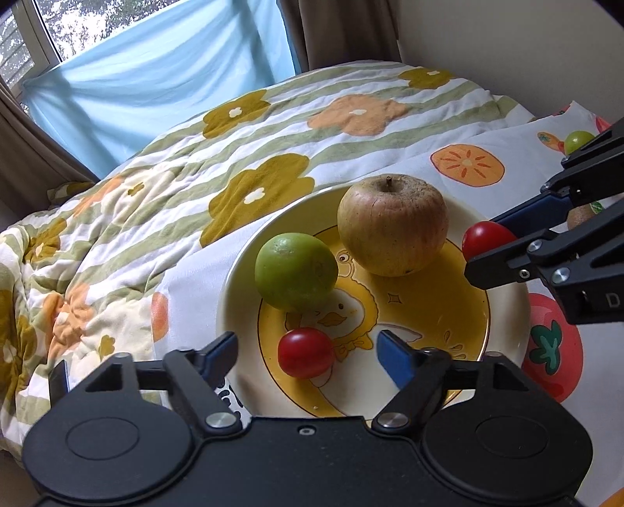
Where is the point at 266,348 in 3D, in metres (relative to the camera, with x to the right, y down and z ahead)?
(-0.027, 0.052, 0.189)

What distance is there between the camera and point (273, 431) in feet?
0.19

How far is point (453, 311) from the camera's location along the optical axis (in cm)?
17.4

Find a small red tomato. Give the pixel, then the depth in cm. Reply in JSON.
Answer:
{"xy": [305, 353], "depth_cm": 16.0}

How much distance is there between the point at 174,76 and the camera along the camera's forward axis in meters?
1.03

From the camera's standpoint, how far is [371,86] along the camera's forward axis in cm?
83.1

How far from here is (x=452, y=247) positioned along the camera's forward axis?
19.9 cm

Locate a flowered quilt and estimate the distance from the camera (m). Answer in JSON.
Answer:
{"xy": [156, 203], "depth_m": 0.713}

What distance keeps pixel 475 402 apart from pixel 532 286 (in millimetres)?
170

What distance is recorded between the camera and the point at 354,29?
103.0 centimetres

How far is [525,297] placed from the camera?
0.14 metres

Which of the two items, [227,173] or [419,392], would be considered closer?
[419,392]

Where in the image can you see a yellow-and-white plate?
(503,289)

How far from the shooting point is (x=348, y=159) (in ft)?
1.95

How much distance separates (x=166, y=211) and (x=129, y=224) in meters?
0.13

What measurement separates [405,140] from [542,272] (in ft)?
2.10

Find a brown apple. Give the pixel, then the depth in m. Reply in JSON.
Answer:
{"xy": [392, 224], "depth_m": 0.157}

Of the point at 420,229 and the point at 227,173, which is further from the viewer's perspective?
the point at 227,173

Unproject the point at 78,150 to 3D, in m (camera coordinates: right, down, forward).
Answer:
(-1.144, -0.603, 1.023)

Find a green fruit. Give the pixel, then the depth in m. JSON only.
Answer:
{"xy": [296, 271], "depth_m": 0.174}

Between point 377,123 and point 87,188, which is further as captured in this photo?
point 87,188

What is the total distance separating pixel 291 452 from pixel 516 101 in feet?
3.17
